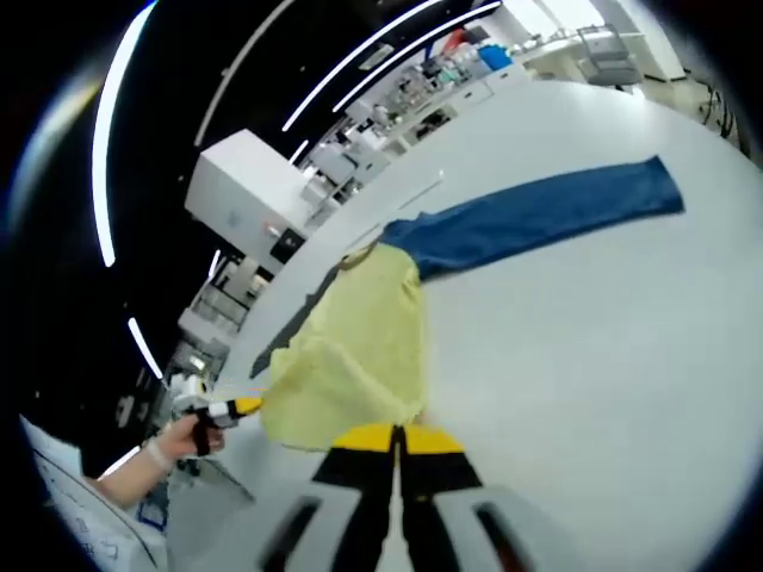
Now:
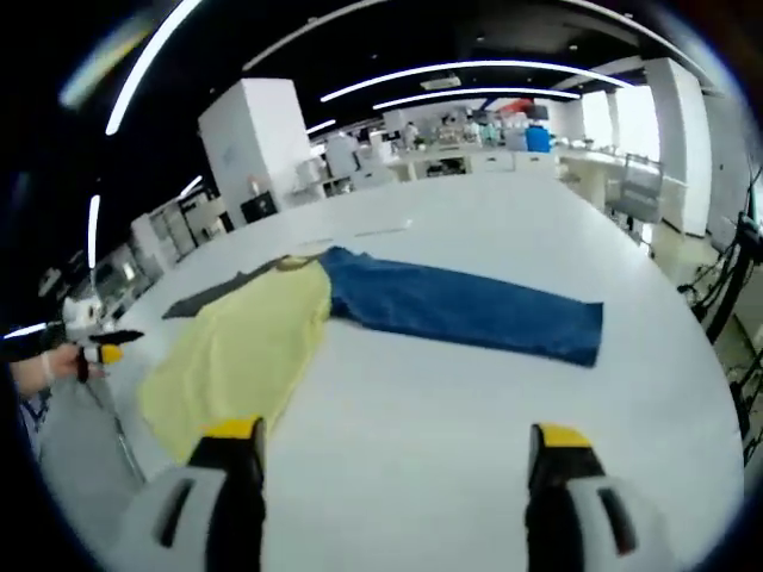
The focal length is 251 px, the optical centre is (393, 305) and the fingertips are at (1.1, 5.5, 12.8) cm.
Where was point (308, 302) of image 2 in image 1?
[393, 278]
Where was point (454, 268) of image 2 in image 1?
[514, 184]
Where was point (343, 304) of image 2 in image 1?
[431, 262]
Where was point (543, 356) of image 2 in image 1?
[637, 219]
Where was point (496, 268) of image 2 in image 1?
[548, 167]
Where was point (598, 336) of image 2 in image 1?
[672, 182]
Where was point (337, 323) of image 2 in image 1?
[433, 281]
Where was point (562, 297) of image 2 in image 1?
[620, 165]
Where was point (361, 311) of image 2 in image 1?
[452, 259]
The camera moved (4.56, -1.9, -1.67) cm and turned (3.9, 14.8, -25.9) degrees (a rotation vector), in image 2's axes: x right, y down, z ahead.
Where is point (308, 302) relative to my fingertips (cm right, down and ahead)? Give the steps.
Same point in image 1: (393, 278)
Lens distortion: too large to triangulate
Depth by eye ≈ 32.4 cm
Right of the camera ≈ -11.5 cm
Down from the camera ≈ -0.5 cm
Offset = (right, down, depth) - fingertips = (-11.5, -0.5, 32.4) - (1.1, 5.5, 12.8) = (-12.6, -6.0, 19.6) cm
Between the fingers? no
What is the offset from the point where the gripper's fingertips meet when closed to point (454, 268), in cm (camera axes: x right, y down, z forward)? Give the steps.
Same point in image 1: (514, 184)
Lens distortion: too large to triangulate
Depth by eye ≈ 33.1 cm
Right of the camera ≈ 8.3 cm
Down from the camera ≈ -5.1 cm
Offset = (right, down, depth) - fingertips = (8.3, -5.1, 33.1) - (1.1, 5.5, 12.8) = (7.2, -10.6, 20.3) cm
Between the fingers? no
